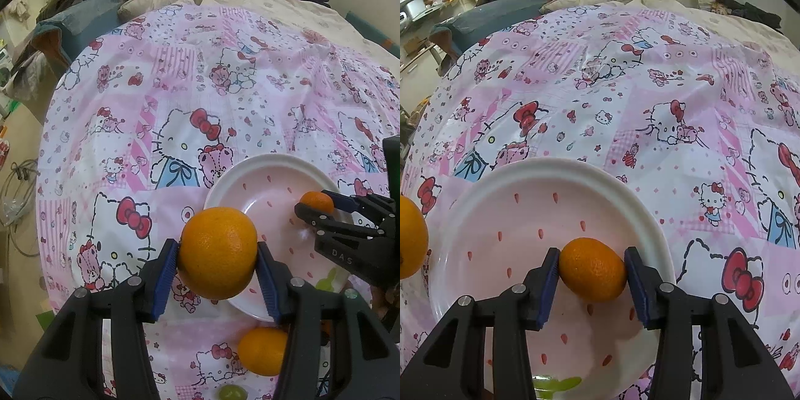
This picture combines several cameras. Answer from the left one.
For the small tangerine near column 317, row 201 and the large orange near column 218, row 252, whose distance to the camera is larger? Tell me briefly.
I think the small tangerine.
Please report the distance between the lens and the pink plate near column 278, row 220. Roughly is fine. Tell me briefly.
22 centimeters.
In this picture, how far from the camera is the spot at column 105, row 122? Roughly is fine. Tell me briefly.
It's 23 centimeters away.
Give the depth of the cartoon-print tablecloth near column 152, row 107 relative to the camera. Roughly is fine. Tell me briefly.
26 centimeters.
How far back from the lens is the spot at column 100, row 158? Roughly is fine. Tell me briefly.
Somewhere near 21 centimeters.
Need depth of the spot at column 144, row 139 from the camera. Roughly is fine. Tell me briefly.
24 centimeters.
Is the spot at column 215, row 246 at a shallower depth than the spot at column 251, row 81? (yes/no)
yes
